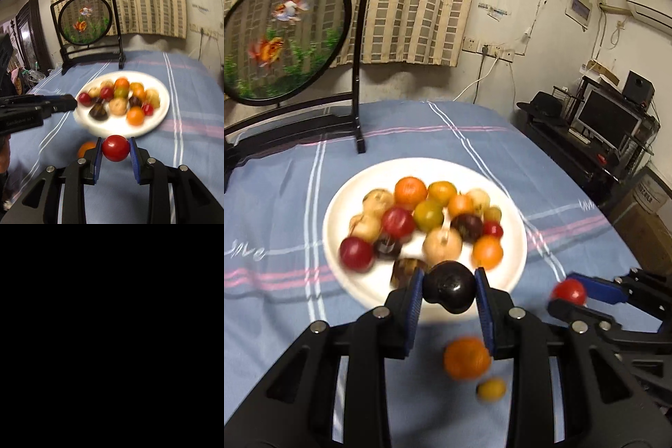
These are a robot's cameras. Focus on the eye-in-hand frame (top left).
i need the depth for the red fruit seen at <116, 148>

In this image, the depth of the red fruit seen at <116, 148> is roughly 10.5 centimetres.

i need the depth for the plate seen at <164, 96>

In this image, the depth of the plate seen at <164, 96> is roughly 25.6 centimetres.

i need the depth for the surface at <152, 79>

In this image, the depth of the surface at <152, 79> is roughly 31.1 centimetres.

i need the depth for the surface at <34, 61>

In this image, the depth of the surface at <34, 61> is roughly 124.7 centimetres.

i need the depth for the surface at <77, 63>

In this image, the depth of the surface at <77, 63> is roughly 56.5 centimetres.

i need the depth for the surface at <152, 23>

In this image, the depth of the surface at <152, 23> is roughly 67.3 centimetres.

